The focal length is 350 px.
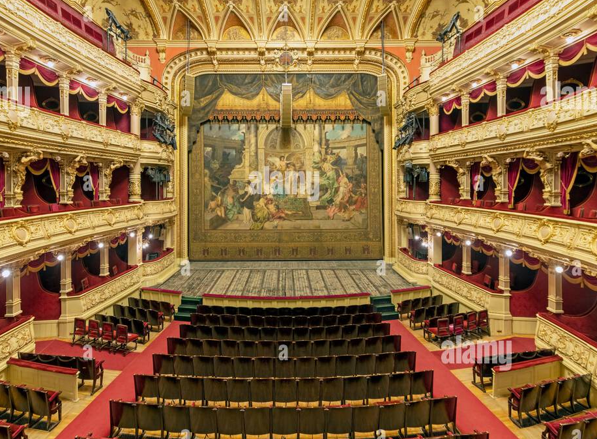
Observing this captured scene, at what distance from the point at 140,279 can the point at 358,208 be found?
12.3 meters

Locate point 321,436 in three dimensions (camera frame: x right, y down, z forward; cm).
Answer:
(43, 419, 682)

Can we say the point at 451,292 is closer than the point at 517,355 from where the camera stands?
No

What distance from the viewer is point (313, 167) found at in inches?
809

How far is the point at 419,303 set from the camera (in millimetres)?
13792

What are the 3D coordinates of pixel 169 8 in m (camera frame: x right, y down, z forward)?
(-6.92, -11.23, 18.07)

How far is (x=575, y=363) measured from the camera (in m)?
8.91

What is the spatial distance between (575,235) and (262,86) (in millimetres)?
16446

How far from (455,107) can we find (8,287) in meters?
18.0

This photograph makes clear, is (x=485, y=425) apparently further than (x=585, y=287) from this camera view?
No

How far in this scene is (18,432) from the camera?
5.92 metres

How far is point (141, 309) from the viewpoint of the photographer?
12502 mm

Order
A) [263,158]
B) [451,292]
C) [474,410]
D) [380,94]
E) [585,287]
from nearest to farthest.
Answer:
[474,410] < [585,287] < [451,292] < [380,94] < [263,158]

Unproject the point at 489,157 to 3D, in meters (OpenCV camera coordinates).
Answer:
(6.69, -2.20, 12.52)

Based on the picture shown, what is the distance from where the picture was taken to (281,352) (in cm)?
918

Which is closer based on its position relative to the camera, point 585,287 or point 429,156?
point 585,287

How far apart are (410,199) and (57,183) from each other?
1584 cm

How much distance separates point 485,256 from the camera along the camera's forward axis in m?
15.4

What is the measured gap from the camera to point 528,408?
7479 millimetres

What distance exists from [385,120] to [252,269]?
11429 mm

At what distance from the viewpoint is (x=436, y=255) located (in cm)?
1635

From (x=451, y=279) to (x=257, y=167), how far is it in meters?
11.9

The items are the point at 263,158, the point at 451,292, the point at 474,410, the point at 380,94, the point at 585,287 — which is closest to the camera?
the point at 474,410
